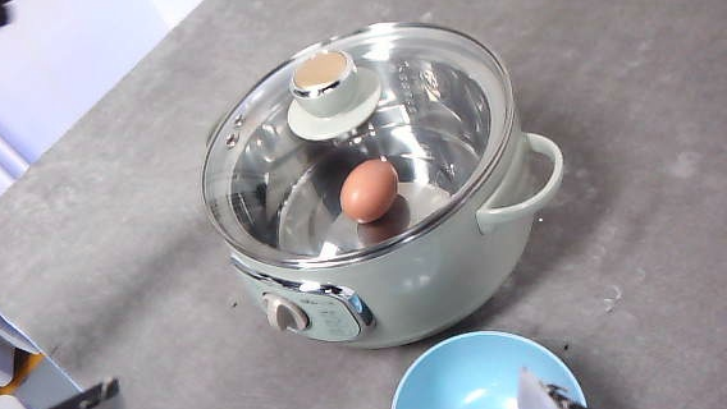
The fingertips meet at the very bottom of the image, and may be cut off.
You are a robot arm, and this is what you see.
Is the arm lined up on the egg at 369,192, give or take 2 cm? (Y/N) N
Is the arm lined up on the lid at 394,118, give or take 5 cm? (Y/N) N
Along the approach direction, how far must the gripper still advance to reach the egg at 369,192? I'd say 34.2 cm.
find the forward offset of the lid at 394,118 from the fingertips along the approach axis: 41.1 cm in the pointing direction.
